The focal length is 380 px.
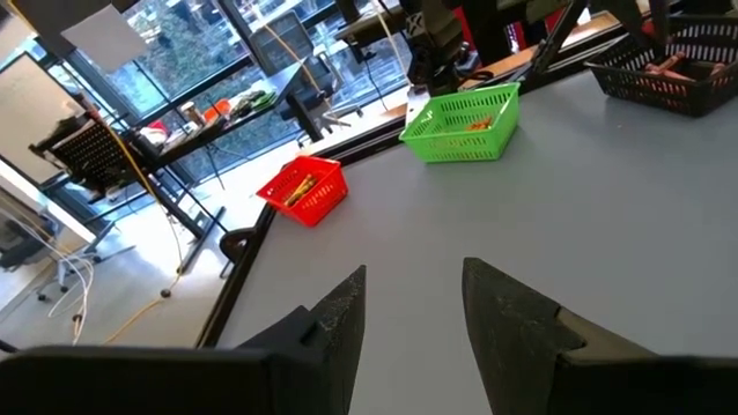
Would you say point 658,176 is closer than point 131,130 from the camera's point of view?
Yes

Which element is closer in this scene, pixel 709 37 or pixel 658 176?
pixel 658 176

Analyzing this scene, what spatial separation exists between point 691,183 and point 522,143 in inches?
7.84

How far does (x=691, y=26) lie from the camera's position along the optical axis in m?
0.436

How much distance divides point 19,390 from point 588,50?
0.711 m

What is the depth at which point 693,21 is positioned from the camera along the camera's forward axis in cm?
43.2

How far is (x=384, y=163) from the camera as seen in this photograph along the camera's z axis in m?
0.647

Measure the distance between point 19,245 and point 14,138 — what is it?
994 mm

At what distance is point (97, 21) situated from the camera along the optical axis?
285.4 centimetres

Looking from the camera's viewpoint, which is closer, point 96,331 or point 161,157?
point 161,157

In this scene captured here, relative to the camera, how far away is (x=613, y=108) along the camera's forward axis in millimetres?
466

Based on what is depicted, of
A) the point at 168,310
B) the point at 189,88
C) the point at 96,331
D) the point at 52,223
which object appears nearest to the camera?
the point at 168,310

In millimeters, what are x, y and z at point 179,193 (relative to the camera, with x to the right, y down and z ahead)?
(-1665, -122, 3297)

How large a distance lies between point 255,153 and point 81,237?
199.3 cm

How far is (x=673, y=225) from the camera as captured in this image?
0.315 metres

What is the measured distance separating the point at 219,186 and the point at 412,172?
3.536 meters

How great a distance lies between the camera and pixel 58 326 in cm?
308.6

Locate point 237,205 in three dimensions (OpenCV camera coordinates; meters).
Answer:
(-1.106, -0.019, 3.161)

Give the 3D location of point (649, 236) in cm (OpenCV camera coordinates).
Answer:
(24.3, 2.5, 31.8)

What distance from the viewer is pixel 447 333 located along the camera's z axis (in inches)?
13.52

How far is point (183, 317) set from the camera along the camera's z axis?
7.416 feet

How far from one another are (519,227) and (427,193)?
15.5 centimetres

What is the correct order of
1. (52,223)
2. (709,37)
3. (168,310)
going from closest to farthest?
(709,37), (168,310), (52,223)
